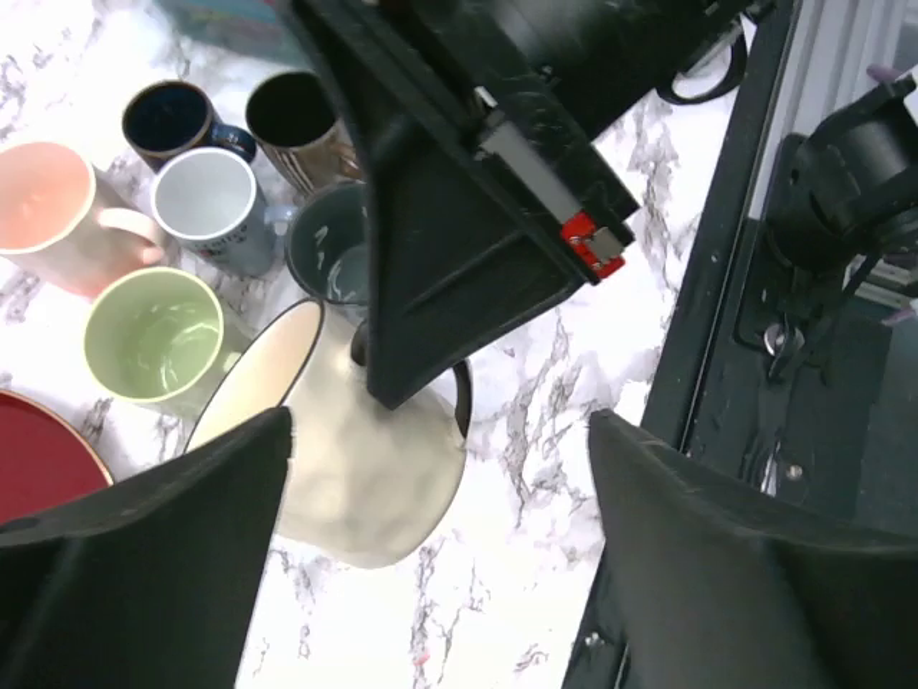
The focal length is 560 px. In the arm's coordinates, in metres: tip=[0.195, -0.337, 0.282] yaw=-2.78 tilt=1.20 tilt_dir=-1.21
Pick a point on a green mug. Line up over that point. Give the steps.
Green mug: pixel (161, 338)
Spot straight below the gripper: (448, 462)
Gap right in the picture ≈ -0.213 m
Gap up in the picture ≈ 0.110 m
Picture right, in the arm's axes = (cos(yaw), sin(yaw)) = (cos(-2.78), sin(-2.78)) = (-0.935, -0.354)
Picture up, in the arm's axes = (-sin(yaw), cos(yaw)) = (0.354, -0.935)
Move = gap right × picture right + gap up × picture up = -0.213 × (-0.935, -0.354) + 0.110 × (0.354, -0.935) = (0.238, -0.027) m
New position = tip + move = (0.195, -0.337) + (0.238, -0.027) = (0.433, -0.364) m
Length of the move = √(0.238² + (-0.027)²) = 0.240 m
Already lined up (within 0.02 m)? 0.240 ≥ 0.02, so no
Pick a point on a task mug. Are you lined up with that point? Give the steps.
Task mug: pixel (208, 204)
Spot straight below the gripper: (448, 462)
Gap right in the picture ≈ -0.172 m
Gap up in the picture ≈ 0.195 m
Picture right, in the arm's axes = (cos(yaw), sin(yaw)) = (cos(-2.78), sin(-2.78)) = (-0.935, -0.354)
Picture up, in the arm's axes = (-sin(yaw), cos(yaw)) = (0.354, -0.935)
Move = gap right × picture right + gap up × picture up = -0.172 × (-0.935, -0.354) + 0.195 × (0.354, -0.935) = (0.230, -0.121) m
New position = tip + move = (0.195, -0.337) + (0.230, -0.121) = (0.425, -0.458) m
Length of the move = √(0.230² + (-0.121)²) = 0.260 m
Lined up (within 0.02 m)? 0.260 ≥ 0.02, so no
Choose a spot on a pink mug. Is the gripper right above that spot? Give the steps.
Pink mug: pixel (46, 194)
Spot straight below the gripper: (448, 462)
Gap right in the picture ≈ -0.296 m
Gap up in the picture ≈ 0.208 m
Picture right, in the arm's axes = (cos(yaw), sin(yaw)) = (cos(-2.78), sin(-2.78)) = (-0.935, -0.354)
Picture up, in the arm's axes = (-sin(yaw), cos(yaw)) = (0.354, -0.935)
Move = gap right × picture right + gap up × picture up = -0.296 × (-0.935, -0.354) + 0.208 × (0.354, -0.935) = (0.350, -0.090) m
New position = tip + move = (0.195, -0.337) + (0.350, -0.090) = (0.545, -0.427) m
Length of the move = √(0.350² + (-0.090)²) = 0.361 m
Lined up (within 0.02 m)? 0.361 ≥ 0.02, so no
